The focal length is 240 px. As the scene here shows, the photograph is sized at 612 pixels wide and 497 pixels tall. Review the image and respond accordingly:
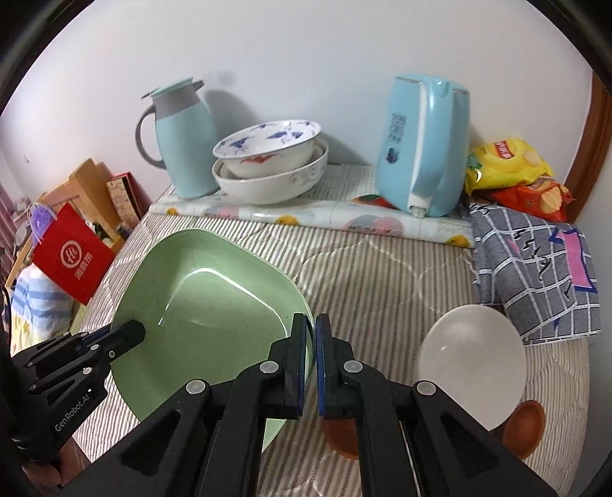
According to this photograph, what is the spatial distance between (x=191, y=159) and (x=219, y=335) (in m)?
0.360

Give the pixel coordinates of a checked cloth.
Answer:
[536,267]

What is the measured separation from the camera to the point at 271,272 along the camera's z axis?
0.455 ft

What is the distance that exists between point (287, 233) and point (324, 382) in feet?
0.927

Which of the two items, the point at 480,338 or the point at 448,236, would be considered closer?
the point at 480,338

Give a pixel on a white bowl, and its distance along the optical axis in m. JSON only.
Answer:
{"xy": [472, 367], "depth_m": 0.188}

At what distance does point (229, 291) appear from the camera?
153mm

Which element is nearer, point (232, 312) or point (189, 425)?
point (189, 425)

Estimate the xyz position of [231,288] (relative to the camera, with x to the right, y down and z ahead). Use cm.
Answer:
(-5.4, 1.9, 15.4)

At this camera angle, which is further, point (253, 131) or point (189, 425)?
point (253, 131)

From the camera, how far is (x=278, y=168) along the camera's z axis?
310mm

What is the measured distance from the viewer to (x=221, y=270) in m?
0.157

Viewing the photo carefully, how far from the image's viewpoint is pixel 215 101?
1.244ft

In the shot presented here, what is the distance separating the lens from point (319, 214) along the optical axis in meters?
0.322

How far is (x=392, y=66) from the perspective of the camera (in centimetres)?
27.2

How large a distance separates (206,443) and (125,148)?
0.813 meters

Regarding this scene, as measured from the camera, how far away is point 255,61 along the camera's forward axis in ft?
0.997

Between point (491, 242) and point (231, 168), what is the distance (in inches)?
14.41

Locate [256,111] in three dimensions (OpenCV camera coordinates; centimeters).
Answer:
(-11.0, -29.6, 39.1)
